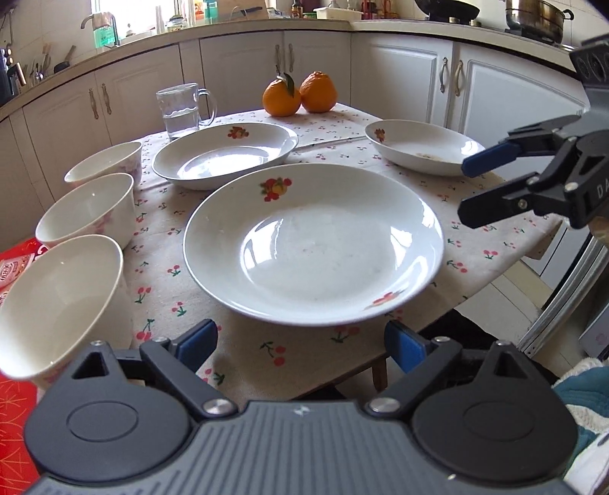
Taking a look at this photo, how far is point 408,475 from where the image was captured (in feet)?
0.120

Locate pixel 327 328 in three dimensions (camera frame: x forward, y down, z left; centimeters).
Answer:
(16.1, 4.2, -1.5)

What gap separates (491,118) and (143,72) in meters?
1.303

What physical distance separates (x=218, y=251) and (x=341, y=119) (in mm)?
422

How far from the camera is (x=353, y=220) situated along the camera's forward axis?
0.772 ft

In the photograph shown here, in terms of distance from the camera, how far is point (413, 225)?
201 millimetres

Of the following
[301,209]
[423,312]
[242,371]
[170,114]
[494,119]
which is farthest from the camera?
[494,119]

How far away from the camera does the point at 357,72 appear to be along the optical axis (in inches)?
47.12

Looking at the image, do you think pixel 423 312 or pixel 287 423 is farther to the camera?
pixel 423 312

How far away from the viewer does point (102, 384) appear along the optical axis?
0.186 ft

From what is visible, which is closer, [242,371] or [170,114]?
[242,371]

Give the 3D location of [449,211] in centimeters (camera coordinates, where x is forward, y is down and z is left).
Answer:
(25.5, -4.5, -14.8)

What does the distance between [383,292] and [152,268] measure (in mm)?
173

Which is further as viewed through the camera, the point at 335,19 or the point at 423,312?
the point at 335,19

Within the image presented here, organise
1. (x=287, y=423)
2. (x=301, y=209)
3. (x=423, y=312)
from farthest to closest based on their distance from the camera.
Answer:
1. (x=301, y=209)
2. (x=423, y=312)
3. (x=287, y=423)

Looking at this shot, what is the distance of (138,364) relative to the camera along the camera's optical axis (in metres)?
0.081

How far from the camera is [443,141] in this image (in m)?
0.373

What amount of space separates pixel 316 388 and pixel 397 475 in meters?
0.101

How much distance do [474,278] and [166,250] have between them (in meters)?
0.246

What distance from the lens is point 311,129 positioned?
0.449m

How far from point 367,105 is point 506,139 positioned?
4.128ft

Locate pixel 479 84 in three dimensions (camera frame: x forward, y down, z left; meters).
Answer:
(0.688, -0.579, -0.600)

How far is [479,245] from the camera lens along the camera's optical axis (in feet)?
0.698
